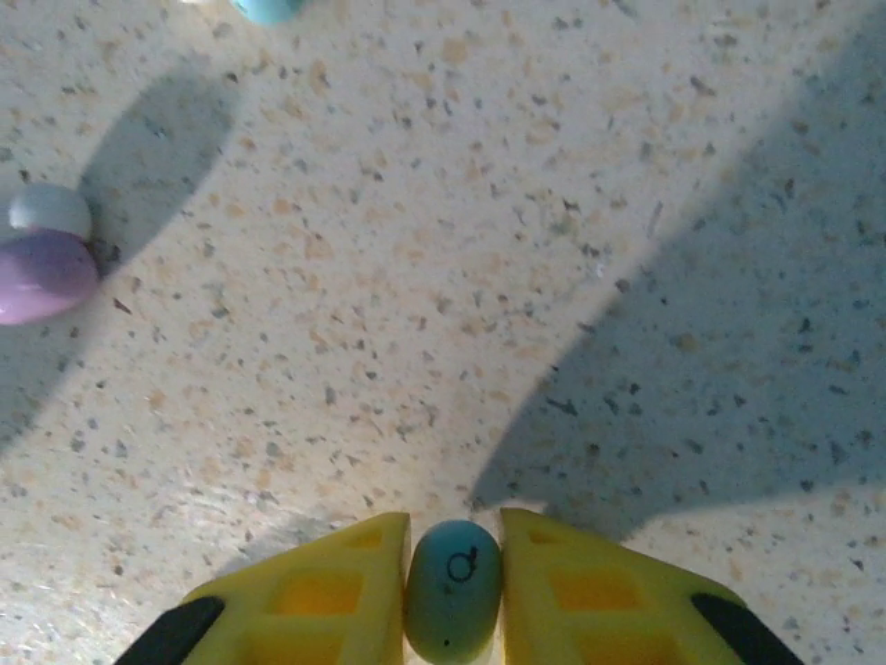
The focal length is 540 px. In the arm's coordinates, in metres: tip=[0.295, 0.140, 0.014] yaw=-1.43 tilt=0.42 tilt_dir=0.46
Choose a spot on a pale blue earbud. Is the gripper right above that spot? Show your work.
Pale blue earbud: pixel (451, 589)
Where the gripper would land: (453, 539)
Offset right in the picture ≈ 0.002 m
Offset up in the picture ≈ -0.002 m
Picture right, in the arm's axes = (cos(yaw), sin(yaw)) = (cos(-1.43), sin(-1.43)) = (0.140, -0.990)
Picture up, in the arm's axes = (-sin(yaw), cos(yaw)) = (0.990, 0.140)
Move = offset right × picture right + offset up × picture up = 0.002 × (0.140, -0.990) + (-0.002) × (0.990, 0.140) = (-0.002, -0.002) m
Goal = tip + move = (0.295, 0.140) + (-0.002, -0.002) = (0.293, 0.138) m
Length of the move = √((-0.002)² + (-0.002)²) = 0.003 m
Lined up (within 0.02 m)? 0.003 < 0.02, so yes
